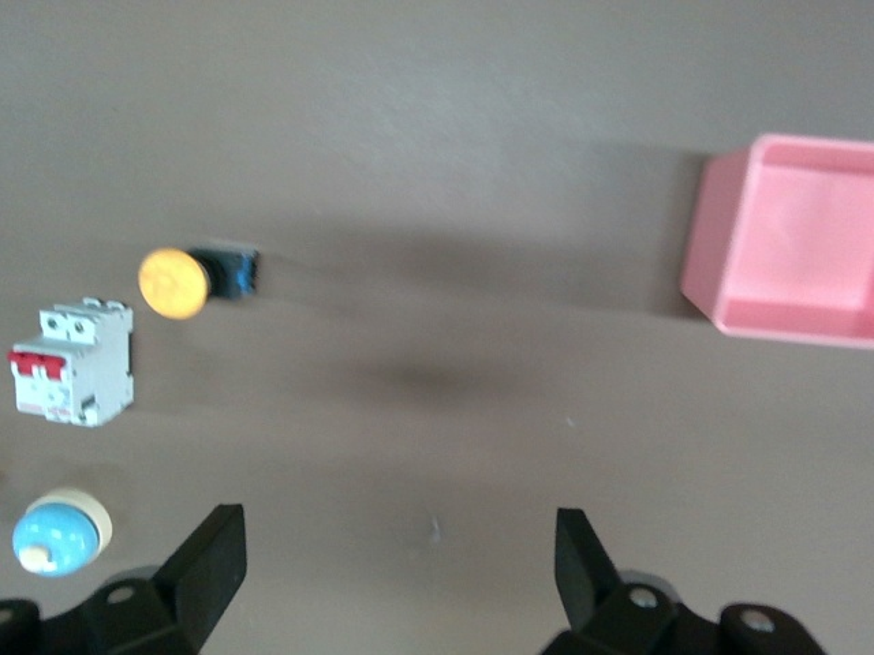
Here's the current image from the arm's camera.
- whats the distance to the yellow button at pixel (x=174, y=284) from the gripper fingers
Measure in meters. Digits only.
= 0.208
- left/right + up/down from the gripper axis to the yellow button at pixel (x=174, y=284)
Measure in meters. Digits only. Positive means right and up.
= (-0.137, 0.069)
